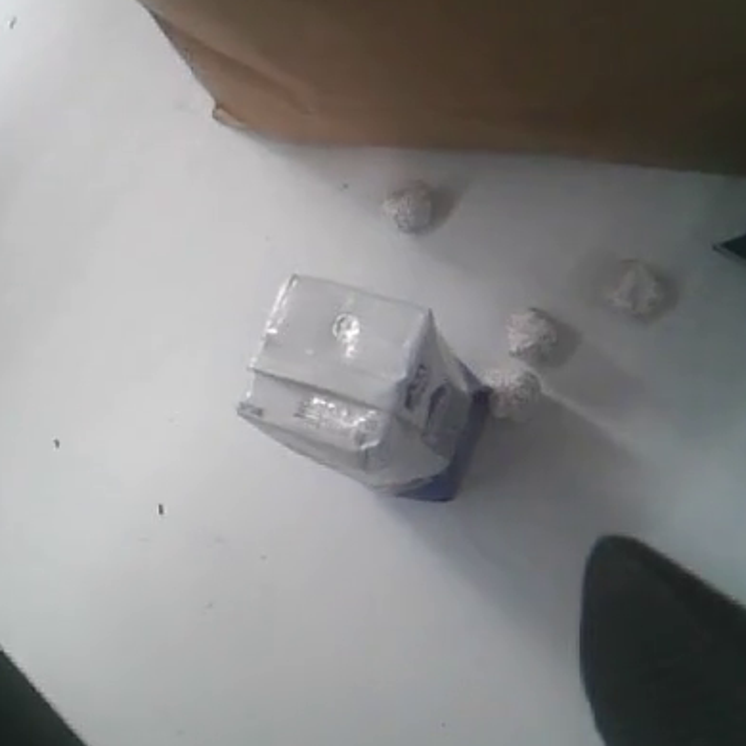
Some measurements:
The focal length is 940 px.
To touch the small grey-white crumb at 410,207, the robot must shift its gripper 68 millimetres right, 15 millimetres up and 272 millimetres forward.
